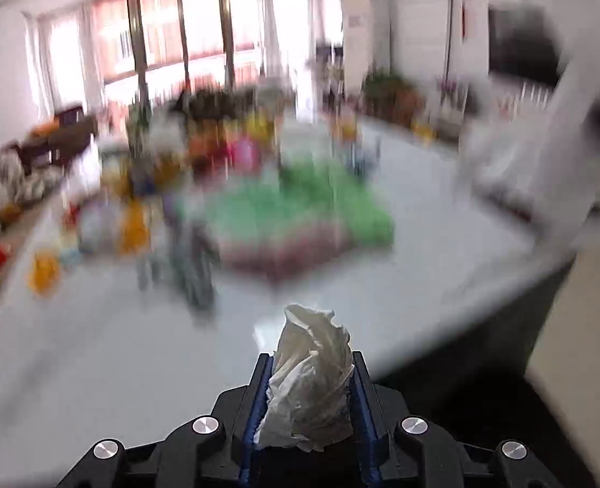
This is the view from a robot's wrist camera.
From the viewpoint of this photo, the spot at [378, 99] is 3.3 m away.
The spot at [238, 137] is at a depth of 0.5 m.
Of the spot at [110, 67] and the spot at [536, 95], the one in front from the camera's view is the spot at [536, 95].
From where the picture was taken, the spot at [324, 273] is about 0.3 m away.
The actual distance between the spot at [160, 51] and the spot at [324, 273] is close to 5.0 m.
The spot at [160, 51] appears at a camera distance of 3.9 m.
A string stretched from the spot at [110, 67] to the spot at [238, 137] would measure 4.7 m.
